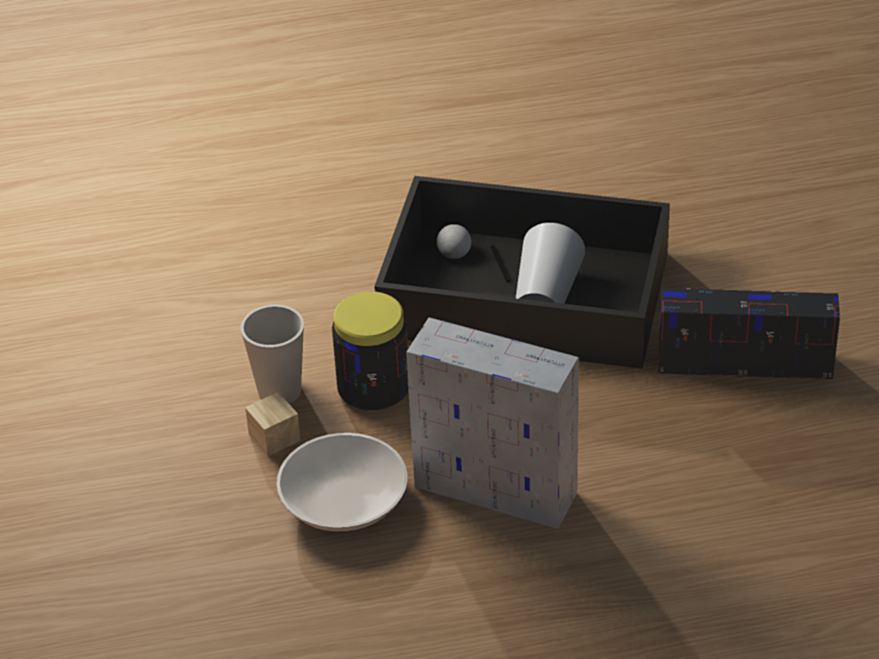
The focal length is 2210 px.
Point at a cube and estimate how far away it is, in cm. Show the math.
Position in the image: (273, 424)
Edges: (261, 400), (284, 448)
Span in pixels = sqrt((284 - 261)^2 + (448 - 400)^2) = 53 px
Actual span ≈ 5.7 cm
Depth = focal length * actual span / span in pixels = 2210 * 5.7 / 53 = 237.7 cm
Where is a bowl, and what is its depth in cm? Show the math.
Position in the image: (342, 481)
Edges: (277, 482), (406, 482)
Span in pixels = 406 - 277 = 129 px
Actual span ≈ 13.3 cm
Depth = focal length * actual span / span in pixels = 2210 * 13.3 / 129 = 227.9 cm
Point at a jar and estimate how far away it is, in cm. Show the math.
Position in the image: (370, 351)
Edges: (369, 292), (371, 409)
Span in pixels = sqrt((371 - 369)^2 + (409 - 292)^2) = 117 px
Actual span ≈ 12.7 cm
Depth = focal length * actual span / span in pixels = 2210 * 12.7 / 117 = 239.9 cm
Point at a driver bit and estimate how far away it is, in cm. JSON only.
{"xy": [500, 263], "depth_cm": 255.5}
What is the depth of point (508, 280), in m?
2.536
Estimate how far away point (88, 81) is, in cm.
286.5
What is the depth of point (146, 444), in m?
2.366
